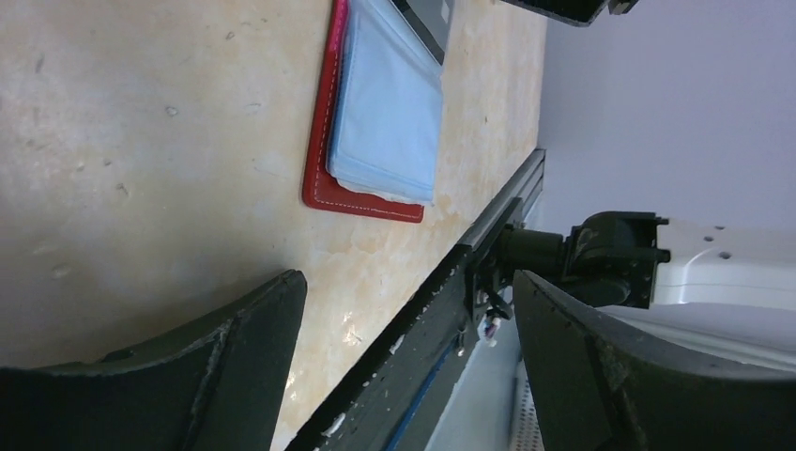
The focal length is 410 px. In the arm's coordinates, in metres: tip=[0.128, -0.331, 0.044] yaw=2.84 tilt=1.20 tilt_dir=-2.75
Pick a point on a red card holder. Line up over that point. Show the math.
Red card holder: at (324, 196)
Spot straight below the gripper: (320, 262)
Offset right in the image ≈ 0.000 m
Offset up in the image ≈ 0.028 m
Image right, in the arm's axes = (cos(yaw), sin(yaw)) = (cos(2.84), sin(2.84)) = (-0.955, 0.297)
Image up, in the arm's axes = (-sin(yaw), cos(yaw)) = (-0.297, -0.955)
Move = offset right × image right + offset up × image up = 0.000 × (-0.955, 0.297) + 0.028 × (-0.297, -0.955) = (-0.008, -0.027) m
Target = tip + move = (0.128, -0.331) + (-0.008, -0.027) = (0.120, -0.358) m
Distance to move = √((-0.008)² + (-0.027)²) = 0.028 m
Lined up before moving (within 0.02 m)? 0.028 ≥ 0.02, so no
